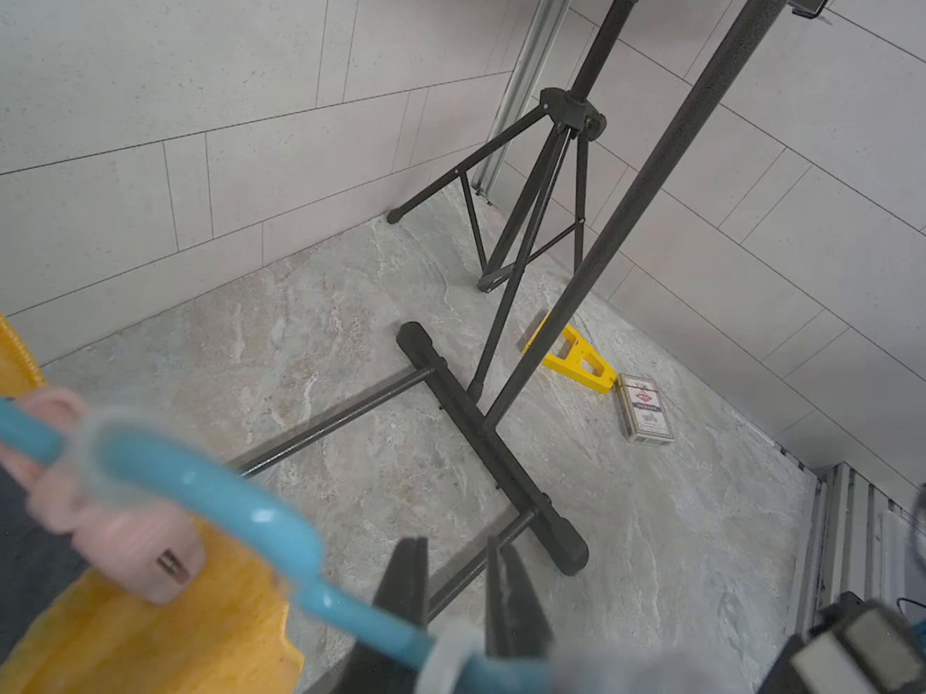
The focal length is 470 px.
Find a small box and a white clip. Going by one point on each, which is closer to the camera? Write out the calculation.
Small box: pixel (640, 397), depth ≈ 65.7 cm
White clip: pixel (457, 646), depth ≈ 6.5 cm
Comparison: 6.5 < 65.7
Closer to the camera: white clip
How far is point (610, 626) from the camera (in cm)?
45.8
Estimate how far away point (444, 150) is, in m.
0.757
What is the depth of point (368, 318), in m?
0.595
